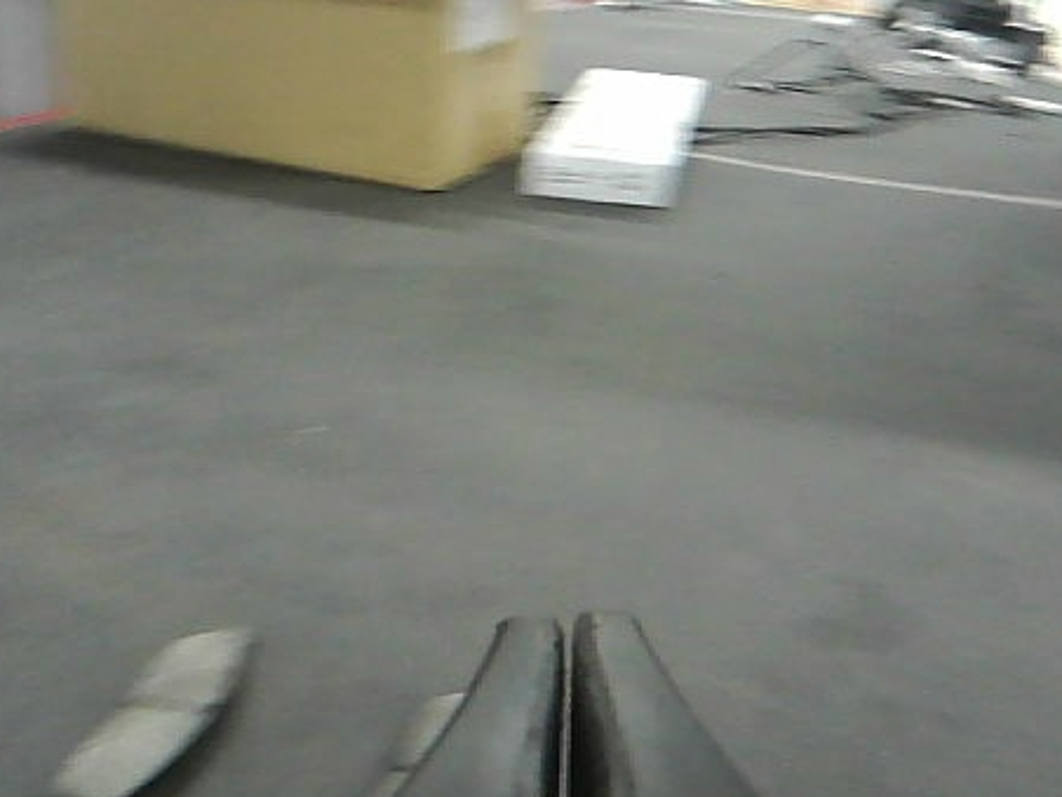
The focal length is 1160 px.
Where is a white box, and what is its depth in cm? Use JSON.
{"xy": [616, 142], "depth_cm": 123.1}
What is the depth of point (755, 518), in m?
0.610
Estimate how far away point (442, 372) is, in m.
0.756
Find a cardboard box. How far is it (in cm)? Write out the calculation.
Position in the image: (348, 55)
Endpoints: (61, 36), (535, 63)
Apparent span = sqrt((535 - 61)**2 + (63 - 36)**2) = 475 px
Real span ~ 50.2 cm
Depth = focal length * real span / apparent span = 1160 * 50.2 / 475 = 122.6 cm
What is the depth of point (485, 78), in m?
1.203
